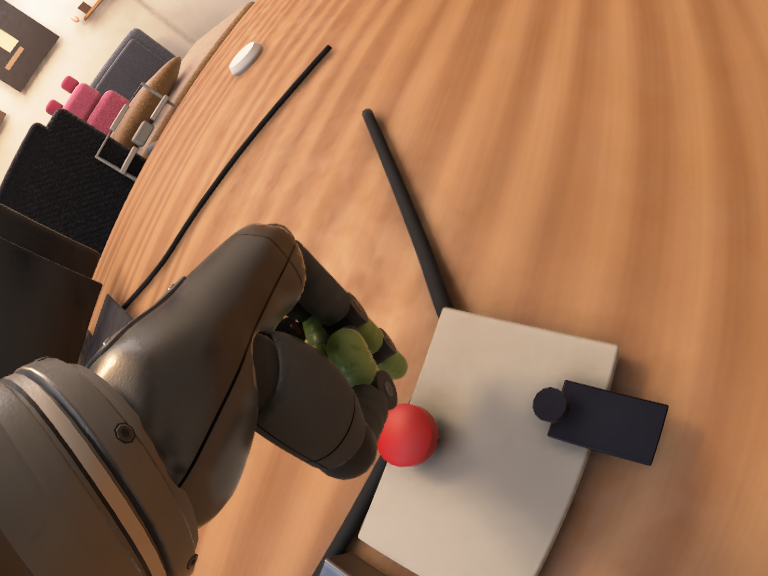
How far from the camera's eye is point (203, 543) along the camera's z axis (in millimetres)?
317

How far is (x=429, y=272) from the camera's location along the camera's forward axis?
0.267 metres

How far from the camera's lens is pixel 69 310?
481 millimetres

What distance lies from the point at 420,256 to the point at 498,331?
0.086 meters

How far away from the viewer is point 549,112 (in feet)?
0.899

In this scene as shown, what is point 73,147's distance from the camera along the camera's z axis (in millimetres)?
1124

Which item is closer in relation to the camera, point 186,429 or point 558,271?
point 186,429

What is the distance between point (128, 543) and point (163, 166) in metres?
0.971

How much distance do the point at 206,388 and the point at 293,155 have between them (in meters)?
0.432

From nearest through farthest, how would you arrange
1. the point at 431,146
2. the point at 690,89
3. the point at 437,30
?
the point at 690,89, the point at 431,146, the point at 437,30

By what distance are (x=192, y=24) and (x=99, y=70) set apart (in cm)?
95.1

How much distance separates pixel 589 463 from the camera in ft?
0.592

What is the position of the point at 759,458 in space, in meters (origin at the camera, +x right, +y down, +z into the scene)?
(0.196, 0.089, 0.124)

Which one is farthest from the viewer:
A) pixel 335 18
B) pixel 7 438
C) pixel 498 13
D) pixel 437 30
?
pixel 335 18

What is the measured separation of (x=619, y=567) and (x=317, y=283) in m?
0.214

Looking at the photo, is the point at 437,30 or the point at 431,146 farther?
the point at 437,30

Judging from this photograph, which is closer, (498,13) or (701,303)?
(701,303)

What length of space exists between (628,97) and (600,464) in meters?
0.259

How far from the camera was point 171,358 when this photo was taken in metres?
0.071

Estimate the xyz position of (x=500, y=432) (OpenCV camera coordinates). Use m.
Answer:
(0.062, 0.077, 0.195)

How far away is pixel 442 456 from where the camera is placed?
208mm

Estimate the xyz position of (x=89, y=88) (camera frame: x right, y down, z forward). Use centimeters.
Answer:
(-177.2, -120.1, 168.9)

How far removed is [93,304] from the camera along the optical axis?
513mm
